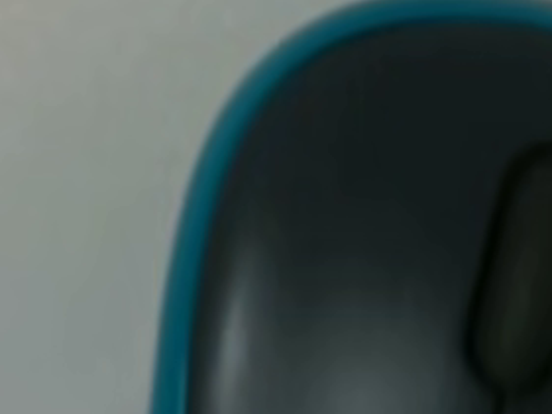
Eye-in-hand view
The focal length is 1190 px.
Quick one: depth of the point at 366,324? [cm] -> 10.2 cm.
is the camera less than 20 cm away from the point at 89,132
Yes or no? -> Yes.
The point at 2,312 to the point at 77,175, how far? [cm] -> 1.9 cm.
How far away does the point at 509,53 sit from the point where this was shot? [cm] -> 10.5 cm.
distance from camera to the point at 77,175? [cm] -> 12.8 cm.
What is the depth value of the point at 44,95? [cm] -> 12.6 cm.
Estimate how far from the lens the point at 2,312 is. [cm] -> 13.3 cm.
